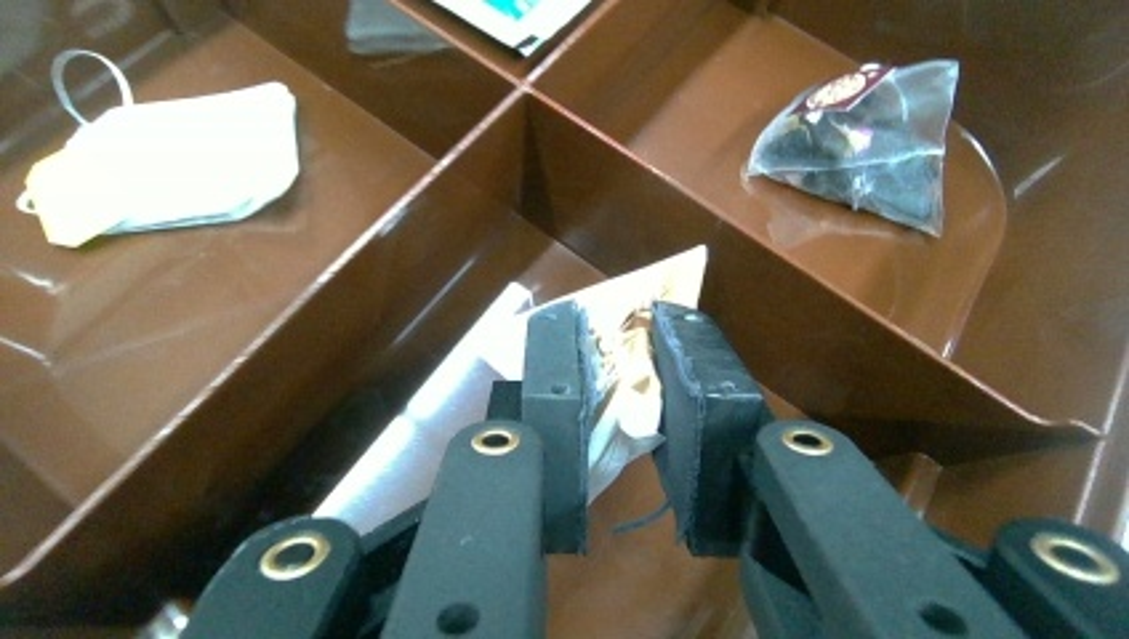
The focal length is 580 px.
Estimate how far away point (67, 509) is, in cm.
12.7
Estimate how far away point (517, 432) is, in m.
0.070
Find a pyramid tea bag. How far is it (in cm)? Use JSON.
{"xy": [864, 139], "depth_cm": 16.1}
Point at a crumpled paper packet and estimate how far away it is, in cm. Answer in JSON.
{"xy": [624, 299], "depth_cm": 10.0}
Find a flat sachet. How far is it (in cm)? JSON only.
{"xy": [166, 158], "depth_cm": 15.2}
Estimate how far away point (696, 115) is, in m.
0.185
